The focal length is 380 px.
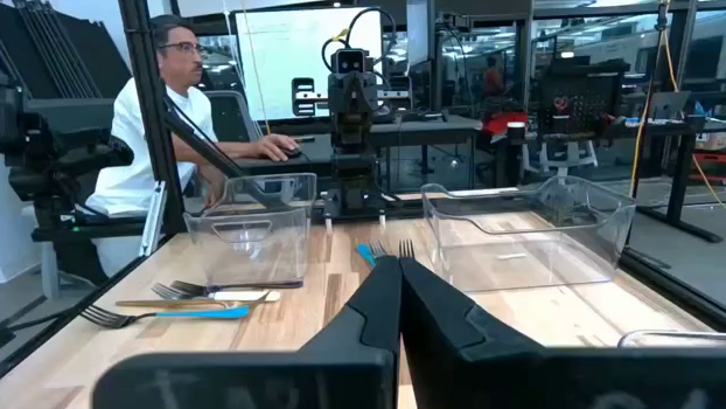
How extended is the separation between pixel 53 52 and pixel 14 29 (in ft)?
0.631

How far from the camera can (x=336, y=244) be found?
66.1 cm

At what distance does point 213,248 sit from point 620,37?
4301 mm

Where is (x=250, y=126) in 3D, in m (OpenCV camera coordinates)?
(-0.647, -0.446, 2.181)

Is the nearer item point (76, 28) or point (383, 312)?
point (383, 312)

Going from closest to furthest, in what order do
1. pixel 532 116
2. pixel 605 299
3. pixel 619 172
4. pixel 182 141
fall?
1. pixel 605 299
2. pixel 182 141
3. pixel 532 116
4. pixel 619 172

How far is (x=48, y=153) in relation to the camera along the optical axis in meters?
0.690

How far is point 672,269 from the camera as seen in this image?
7.107ft

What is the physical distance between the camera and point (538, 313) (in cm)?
43.0

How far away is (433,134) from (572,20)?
3.280 metres

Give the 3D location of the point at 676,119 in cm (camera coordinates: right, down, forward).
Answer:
(207.7, -56.1, 246.0)

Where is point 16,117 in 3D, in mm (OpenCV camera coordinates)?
(-579, -145, 633)

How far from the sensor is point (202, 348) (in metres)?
0.404

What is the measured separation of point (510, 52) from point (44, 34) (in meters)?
3.556

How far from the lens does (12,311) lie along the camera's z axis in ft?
6.709

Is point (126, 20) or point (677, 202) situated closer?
point (126, 20)

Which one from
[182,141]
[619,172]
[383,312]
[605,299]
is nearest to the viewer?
[383,312]

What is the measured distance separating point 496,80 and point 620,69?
1.455 m

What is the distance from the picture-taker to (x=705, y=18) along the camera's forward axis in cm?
353.9

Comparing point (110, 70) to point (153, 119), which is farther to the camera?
point (110, 70)

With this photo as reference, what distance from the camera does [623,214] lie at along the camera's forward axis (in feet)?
1.499

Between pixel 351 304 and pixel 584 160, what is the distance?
3809 millimetres

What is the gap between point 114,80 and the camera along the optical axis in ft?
8.914
